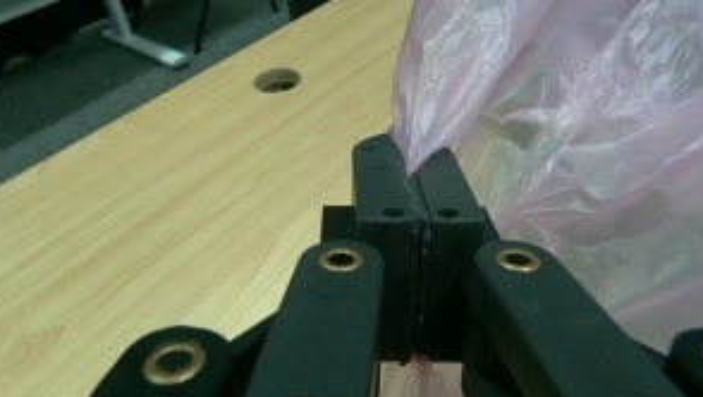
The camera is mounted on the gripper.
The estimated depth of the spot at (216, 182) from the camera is 42.7 centimetres.
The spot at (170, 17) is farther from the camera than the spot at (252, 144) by 169.1 centimetres.
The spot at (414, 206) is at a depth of 8.9 centimetres.
